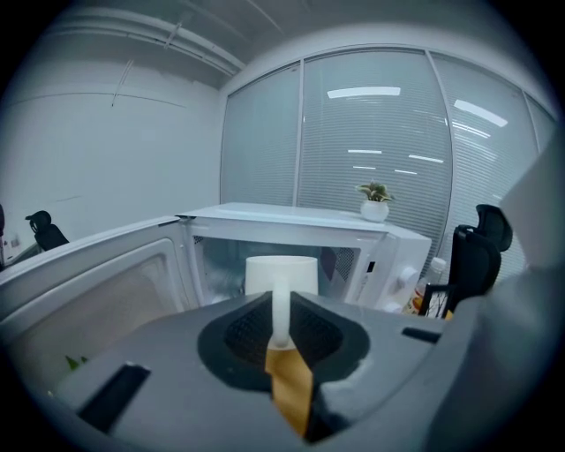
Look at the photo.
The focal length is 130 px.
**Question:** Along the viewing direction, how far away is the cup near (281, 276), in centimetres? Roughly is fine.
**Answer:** Roughly 12 cm from the viewpoint.

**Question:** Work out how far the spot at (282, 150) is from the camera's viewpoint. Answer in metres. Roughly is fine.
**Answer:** Approximately 1.07 m.

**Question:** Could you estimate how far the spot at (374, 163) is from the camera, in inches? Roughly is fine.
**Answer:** Around 28 in.

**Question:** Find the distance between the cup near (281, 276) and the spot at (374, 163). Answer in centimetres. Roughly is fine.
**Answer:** Best guess: 96 cm.

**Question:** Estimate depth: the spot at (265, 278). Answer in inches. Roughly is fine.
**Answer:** 5 in.

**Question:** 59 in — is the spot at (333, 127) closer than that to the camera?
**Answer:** Yes.

